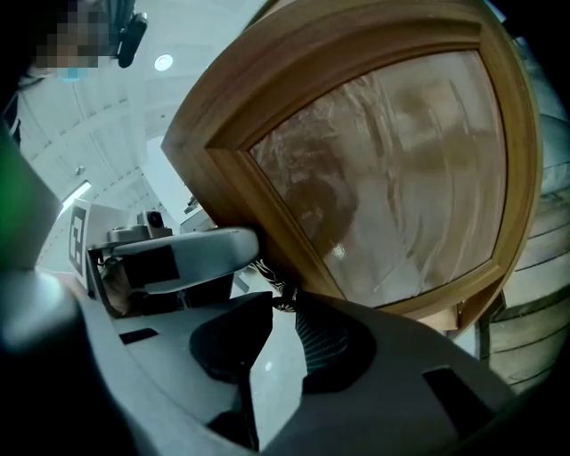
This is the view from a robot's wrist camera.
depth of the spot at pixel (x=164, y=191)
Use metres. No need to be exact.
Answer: About 2.37 m
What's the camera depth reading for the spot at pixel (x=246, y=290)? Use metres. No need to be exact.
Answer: About 1.07 m
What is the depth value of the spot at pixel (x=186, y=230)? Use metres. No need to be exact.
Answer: About 0.84 m
